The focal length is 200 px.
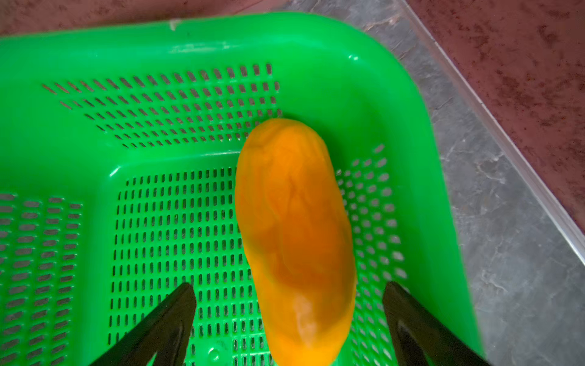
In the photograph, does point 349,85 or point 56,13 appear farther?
point 56,13

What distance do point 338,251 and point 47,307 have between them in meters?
0.20

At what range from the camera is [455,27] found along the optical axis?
241mm

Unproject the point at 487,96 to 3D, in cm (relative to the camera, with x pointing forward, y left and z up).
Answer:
(24.4, -23.6, 9.1)

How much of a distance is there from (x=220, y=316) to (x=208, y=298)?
0.053 feet

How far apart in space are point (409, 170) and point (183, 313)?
11.3 cm

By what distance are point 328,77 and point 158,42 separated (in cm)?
9.1

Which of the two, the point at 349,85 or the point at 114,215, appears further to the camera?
the point at 114,215

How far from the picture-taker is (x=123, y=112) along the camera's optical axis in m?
0.14

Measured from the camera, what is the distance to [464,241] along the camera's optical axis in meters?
0.18

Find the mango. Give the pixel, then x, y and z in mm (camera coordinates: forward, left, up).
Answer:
(294, 238), at (111, -3, -30)

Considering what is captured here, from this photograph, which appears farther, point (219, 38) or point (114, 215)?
point (114, 215)

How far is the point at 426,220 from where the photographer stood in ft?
0.29

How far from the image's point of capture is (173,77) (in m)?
0.12

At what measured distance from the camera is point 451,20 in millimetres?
241

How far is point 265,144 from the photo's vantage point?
4.84 inches

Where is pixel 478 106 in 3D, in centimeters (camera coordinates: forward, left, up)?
(20.3, -18.8, 6.7)

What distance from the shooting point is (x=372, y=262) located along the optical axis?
0.420ft
